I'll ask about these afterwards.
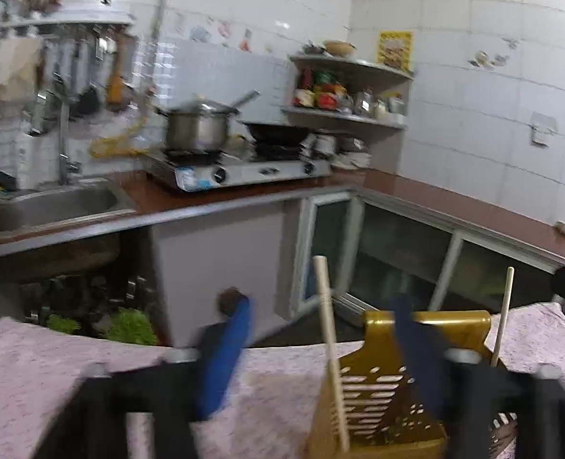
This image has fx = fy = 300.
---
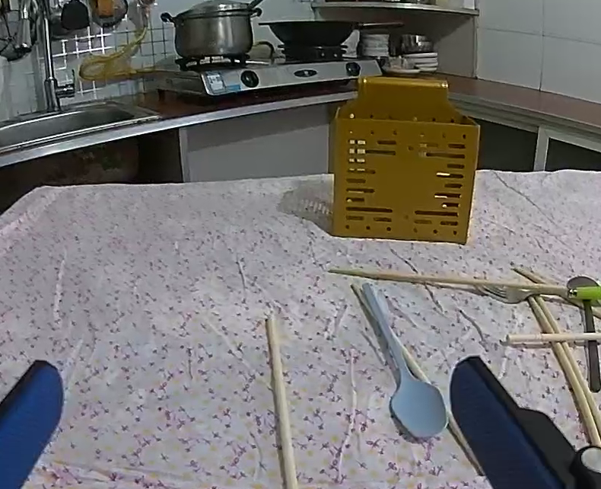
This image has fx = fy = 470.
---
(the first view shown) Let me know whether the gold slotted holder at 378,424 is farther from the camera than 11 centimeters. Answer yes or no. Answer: yes
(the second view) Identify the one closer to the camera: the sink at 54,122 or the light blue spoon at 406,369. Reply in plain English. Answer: Of the sink at 54,122 and the light blue spoon at 406,369, the camera is closer to the light blue spoon.
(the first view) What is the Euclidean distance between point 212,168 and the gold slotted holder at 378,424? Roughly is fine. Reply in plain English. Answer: Point 212,168 and the gold slotted holder at 378,424 sit about 85 centimeters from each other.
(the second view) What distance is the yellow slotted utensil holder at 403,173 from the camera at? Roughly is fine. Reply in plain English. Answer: The yellow slotted utensil holder at 403,173 has a depth from the camera of 48 centimeters.
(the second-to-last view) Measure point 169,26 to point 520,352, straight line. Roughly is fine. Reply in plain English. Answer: The estimated distance from point 520,352 to point 169,26 is 157 centimeters.
